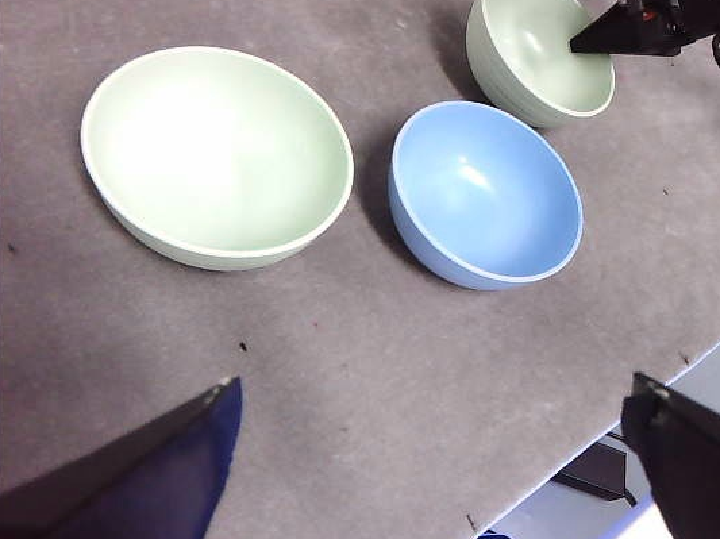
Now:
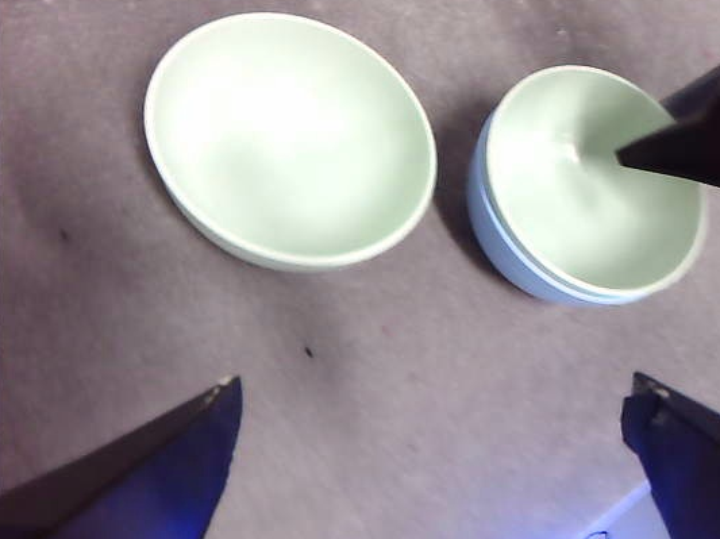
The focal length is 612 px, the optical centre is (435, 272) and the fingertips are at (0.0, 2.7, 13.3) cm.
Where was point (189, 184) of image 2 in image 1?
[126, 197]
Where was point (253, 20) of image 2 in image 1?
[177, 53]
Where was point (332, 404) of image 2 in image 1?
[266, 393]
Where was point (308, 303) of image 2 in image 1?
[243, 302]
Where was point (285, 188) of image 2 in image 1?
[219, 199]
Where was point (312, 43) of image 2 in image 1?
[235, 71]
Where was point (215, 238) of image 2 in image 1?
[152, 243]
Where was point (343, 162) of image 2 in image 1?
[272, 174]
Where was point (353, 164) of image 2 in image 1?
[281, 175]
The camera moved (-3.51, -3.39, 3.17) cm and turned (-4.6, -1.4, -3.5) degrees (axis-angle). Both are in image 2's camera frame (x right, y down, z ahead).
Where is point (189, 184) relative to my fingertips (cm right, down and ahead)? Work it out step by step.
Match in image 1: (126, 197)
Lens distortion: small
Without the rotation = (126, 197) rotated by (4.6, 1.4, 3.5) degrees = (147, 129)
Parallax in y = 129 − 184 = -55 px
Pixels from centre = 129 − 272 = -143 px
Depth = (focal length × move down − pixels from centre × move ahead) / parallax = (612 × (-3.39) − (-143) × 3.17) / (-55) = (-2074.68 − (-453.31)) / (-55) = -1621.37 / (-55) = 29.5 cm
Right of the camera = (x − centre x) × depth / focal length = (189 − 435) × 29.5 / 612 = -11.9 cm
Down from the camera = (y − centre y) × depth / focal length = (184 − 272) × 29.5 / 612 = -4.2 cm
From the fingertips = (right, down, depth) − fingertips = (-11.9, -4.2, 29.5) − (0.0, 2.7, 13.3) = (-11.9, -6.9, 16.2) cm
If I closed now, would that point be between the fingertips? no
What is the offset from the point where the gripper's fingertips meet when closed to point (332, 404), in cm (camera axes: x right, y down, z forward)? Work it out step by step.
Match in image 1: (266, 393)
Lens distortion: small
Without the rotation = (266, 393) rotated by (4.6, 1.4, 3.5) degrees = (278, 332)
Parallax in y = 332 − 404 = -72 px
Pixels from centre = 332 − 272 = 60 px
Depth = (focal length × move down − pixels from centre × move ahead) / parallax = (612 × (-3.39) − 60 × 3.17) / (-72) = (-2074.68 − 190.2) / (-72) = -2264.88 / (-72) = 31.5 cm
Right of the camera = (x − centre x) × depth / focal length = (332 − 435) × 31.5 / 612 = -5.3 cm
Down from the camera = (y − centre y) × depth / focal length = (404 − 272) × 31.5 / 612 = 6.8 cm
From the fingertips = (right, down, depth) − fingertips = (-5.3, 6.8, 31.5) − (0.0, 2.7, 13.3) = (-5.3, 4.1, 18.2) cm
If I closed now, would that point be between the fingertips? no
